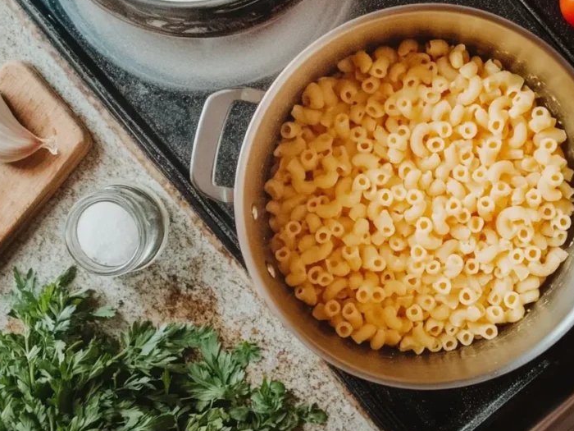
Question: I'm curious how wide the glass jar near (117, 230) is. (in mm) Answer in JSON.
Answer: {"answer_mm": 61}

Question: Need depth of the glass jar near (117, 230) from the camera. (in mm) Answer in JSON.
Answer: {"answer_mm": 674}

